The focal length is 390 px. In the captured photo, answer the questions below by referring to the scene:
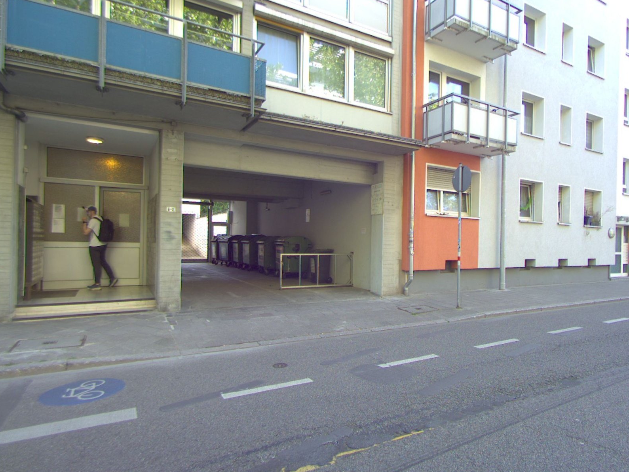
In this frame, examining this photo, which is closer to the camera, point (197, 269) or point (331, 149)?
point (331, 149)

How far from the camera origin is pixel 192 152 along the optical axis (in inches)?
332

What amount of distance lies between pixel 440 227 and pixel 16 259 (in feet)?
30.9

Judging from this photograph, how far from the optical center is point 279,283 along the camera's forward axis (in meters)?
10.9

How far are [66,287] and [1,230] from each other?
8.47 ft

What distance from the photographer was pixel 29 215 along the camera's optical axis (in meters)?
7.47

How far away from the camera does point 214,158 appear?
8.60 metres

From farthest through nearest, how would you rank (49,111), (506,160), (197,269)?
(197,269) → (506,160) → (49,111)

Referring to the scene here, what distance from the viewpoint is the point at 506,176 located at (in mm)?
11967

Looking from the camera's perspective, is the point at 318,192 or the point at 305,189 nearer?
the point at 318,192

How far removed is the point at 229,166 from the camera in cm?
881

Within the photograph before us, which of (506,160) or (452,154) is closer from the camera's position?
(452,154)

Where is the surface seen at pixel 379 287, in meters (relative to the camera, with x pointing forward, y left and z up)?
(9.97, -1.68, -1.28)

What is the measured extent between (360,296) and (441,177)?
426 cm

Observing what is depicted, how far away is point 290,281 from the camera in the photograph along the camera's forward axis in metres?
11.8

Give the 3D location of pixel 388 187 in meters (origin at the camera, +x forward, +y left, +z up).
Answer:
(10.04, -1.95, 1.20)

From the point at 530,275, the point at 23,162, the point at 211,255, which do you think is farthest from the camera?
the point at 211,255

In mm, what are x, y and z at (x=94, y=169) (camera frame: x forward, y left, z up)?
(9346, 5047, 1473)

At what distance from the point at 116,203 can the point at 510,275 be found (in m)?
11.6

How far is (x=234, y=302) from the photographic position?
27.3ft

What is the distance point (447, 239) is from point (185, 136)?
23.7ft

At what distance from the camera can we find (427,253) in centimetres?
1047

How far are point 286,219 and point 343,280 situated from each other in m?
4.92
